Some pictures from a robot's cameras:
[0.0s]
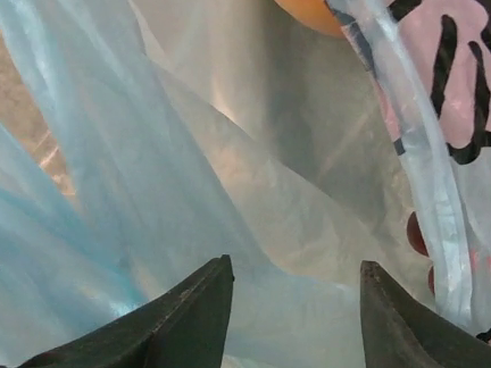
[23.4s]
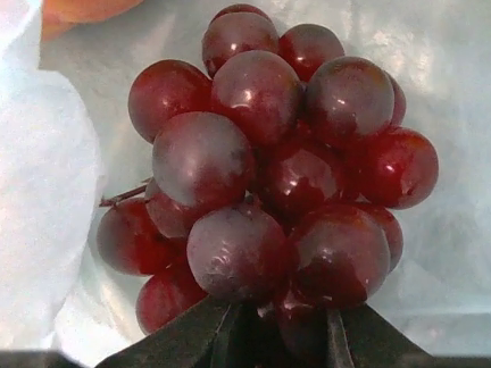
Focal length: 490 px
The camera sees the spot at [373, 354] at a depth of 8 cm.
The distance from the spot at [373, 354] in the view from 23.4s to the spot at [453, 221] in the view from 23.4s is 10 cm.
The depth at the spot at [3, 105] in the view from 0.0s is 33 cm.
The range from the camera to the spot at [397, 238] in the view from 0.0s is 22 cm.
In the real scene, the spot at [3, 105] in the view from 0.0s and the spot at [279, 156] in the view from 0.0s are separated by 19 cm, point to point.
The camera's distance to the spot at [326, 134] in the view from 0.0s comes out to 23 cm.
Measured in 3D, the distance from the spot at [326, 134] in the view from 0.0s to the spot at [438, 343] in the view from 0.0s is 16 cm.
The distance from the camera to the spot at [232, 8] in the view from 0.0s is 25 cm.
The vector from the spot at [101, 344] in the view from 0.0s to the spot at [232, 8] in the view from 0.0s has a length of 20 cm.
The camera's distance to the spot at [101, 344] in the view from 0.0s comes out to 8 cm.
